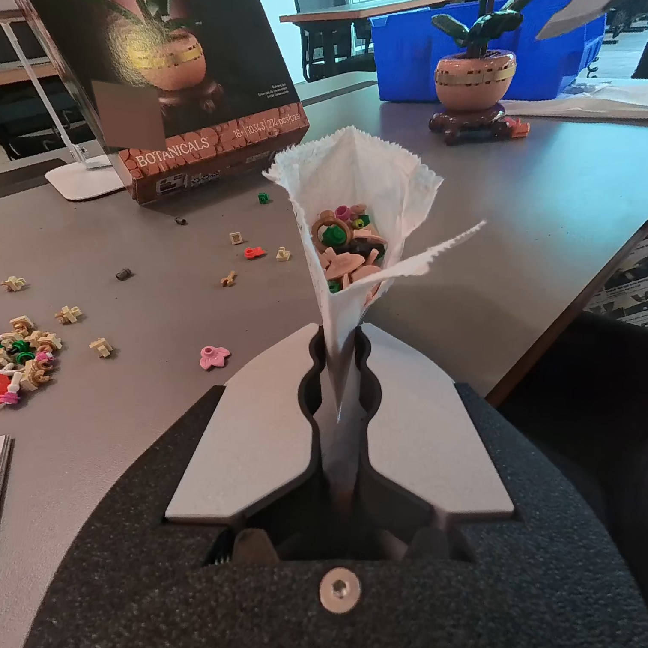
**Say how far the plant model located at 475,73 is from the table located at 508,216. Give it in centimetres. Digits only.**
19.1

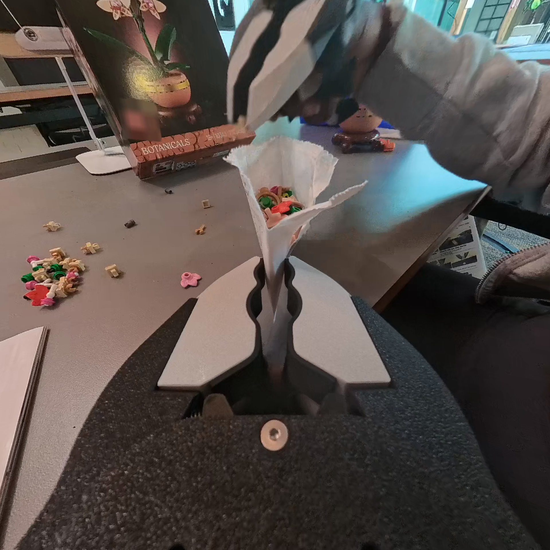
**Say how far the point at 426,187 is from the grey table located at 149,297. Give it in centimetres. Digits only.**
33.7

